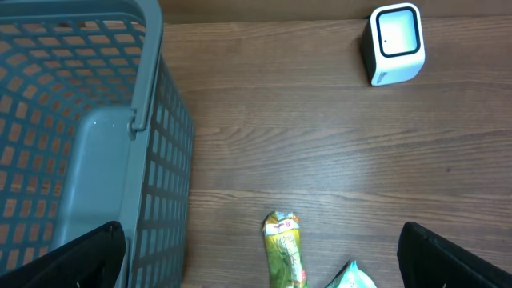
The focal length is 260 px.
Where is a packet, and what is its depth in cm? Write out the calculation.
Location: (282, 234)
Edge pixels: (267, 253), (300, 248)
Size in pixels = √((300 − 267)² + (253 − 248)²) = 33 px
Real size ≈ 5.6 cm
Depth = focal length × real size ÷ size in pixels = 260 × 5.6 ÷ 33 = 44.1 cm
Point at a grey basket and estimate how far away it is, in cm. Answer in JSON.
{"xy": [97, 125], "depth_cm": 53.0}
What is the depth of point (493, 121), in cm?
48.5
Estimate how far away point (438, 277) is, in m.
0.07
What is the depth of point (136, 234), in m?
0.21
